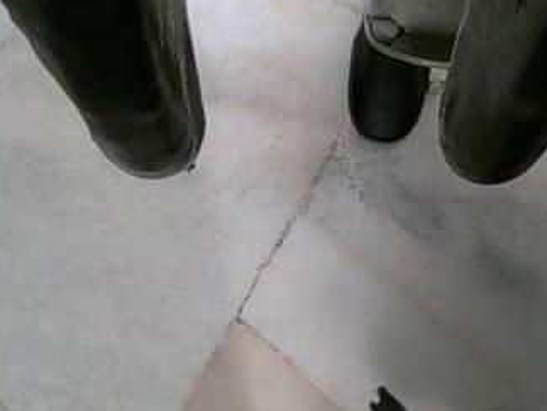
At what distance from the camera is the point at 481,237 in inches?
24.25

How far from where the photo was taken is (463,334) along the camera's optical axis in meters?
0.615

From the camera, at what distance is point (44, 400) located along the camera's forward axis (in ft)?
2.120

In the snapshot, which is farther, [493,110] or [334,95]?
[334,95]

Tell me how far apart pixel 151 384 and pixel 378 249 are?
0.815 feet

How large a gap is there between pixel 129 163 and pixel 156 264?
1.828 ft

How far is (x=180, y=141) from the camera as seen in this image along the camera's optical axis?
0.092 metres

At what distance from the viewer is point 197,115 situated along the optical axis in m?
0.100

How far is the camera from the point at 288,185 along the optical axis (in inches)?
24.81

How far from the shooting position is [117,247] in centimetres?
64.4

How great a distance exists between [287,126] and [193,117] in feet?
1.769

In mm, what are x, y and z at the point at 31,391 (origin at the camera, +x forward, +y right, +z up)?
(647, -230, -177)

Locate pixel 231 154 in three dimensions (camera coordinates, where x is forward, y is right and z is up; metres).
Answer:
(0.635, -0.039, 0.048)

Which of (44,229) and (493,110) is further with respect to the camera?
(44,229)

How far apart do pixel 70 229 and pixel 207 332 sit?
0.535 ft

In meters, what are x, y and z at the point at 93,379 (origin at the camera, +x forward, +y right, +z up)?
(0.642, -0.169, -0.165)

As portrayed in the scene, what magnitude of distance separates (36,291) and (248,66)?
0.961 feet

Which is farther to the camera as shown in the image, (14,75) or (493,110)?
(14,75)

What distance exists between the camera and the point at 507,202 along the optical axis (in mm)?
615

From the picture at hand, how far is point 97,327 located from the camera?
0.643 metres

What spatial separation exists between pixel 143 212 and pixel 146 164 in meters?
0.559
